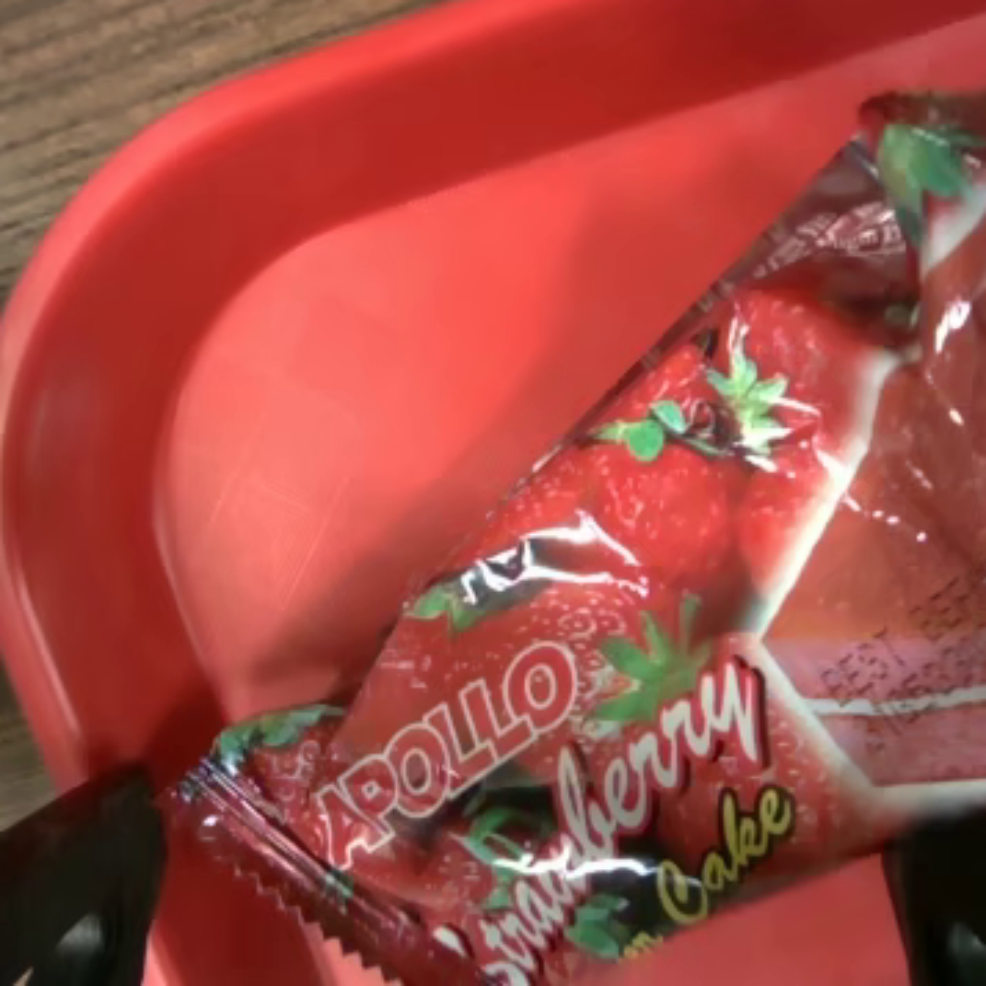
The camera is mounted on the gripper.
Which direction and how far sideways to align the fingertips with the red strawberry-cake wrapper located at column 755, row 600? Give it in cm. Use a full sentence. The side-to-side move that centers the gripper on the red strawberry-cake wrapper located at column 755, row 600 is 2.0 cm to the right.
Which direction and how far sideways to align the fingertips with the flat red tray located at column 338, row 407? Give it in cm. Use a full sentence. The side-to-side move that centers the gripper on the flat red tray located at column 338, row 407 is 2.3 cm to the left.
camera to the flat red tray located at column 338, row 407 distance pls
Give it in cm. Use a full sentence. Seen from the camera, the flat red tray located at column 338, row 407 lies at a depth of 11.0 cm.
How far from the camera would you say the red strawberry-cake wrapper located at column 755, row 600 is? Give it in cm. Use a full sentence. The red strawberry-cake wrapper located at column 755, row 600 appears at a camera distance of 7.8 cm.
